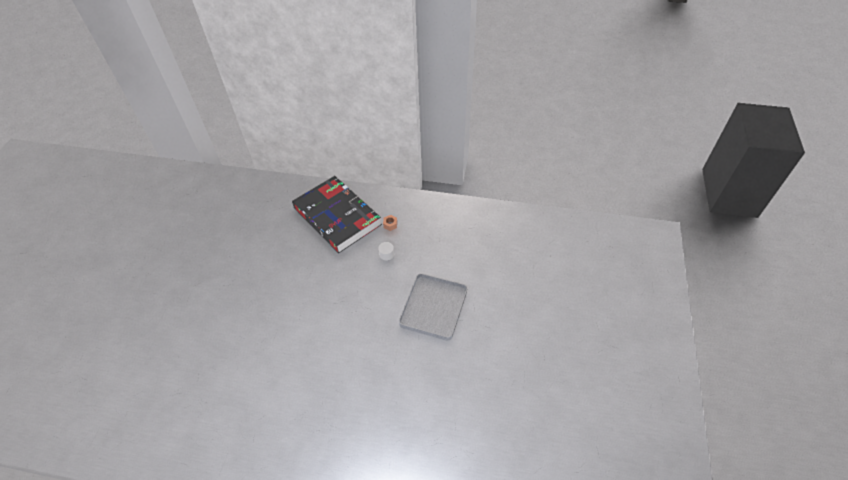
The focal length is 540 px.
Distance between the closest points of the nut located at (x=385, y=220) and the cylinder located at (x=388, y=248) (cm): 5.2
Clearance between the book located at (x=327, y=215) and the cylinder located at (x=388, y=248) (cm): 6.0
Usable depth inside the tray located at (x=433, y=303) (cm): 1.2
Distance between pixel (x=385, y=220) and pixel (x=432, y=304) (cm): 25.0
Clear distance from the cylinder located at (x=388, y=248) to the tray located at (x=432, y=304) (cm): 8.1
